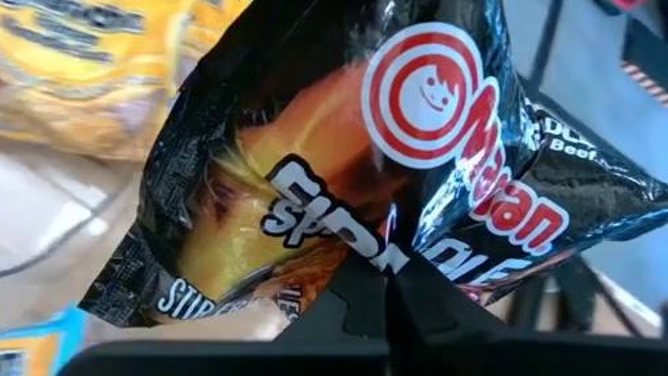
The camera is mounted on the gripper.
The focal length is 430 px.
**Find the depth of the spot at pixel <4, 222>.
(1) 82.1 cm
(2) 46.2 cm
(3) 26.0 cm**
(3)

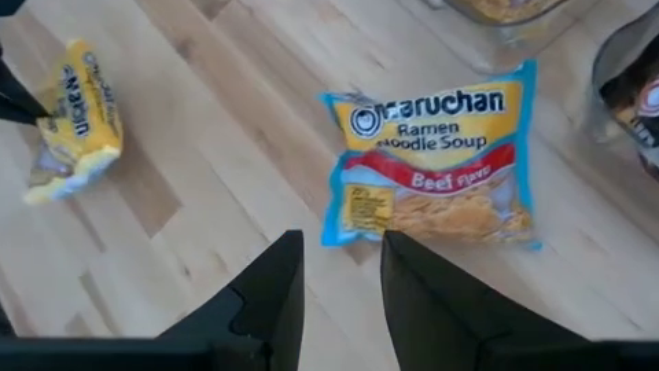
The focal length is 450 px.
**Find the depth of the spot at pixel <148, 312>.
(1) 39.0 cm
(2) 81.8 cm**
(1)

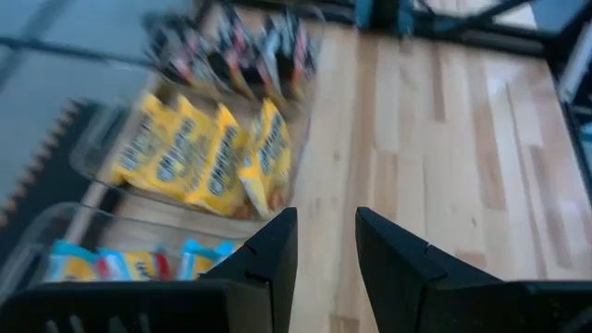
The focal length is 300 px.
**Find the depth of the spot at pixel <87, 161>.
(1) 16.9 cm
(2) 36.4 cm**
(2)

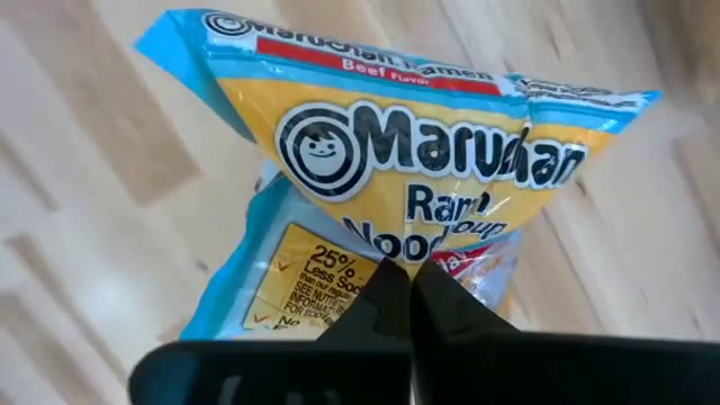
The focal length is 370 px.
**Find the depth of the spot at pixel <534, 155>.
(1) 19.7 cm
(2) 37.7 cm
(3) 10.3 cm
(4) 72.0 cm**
(3)

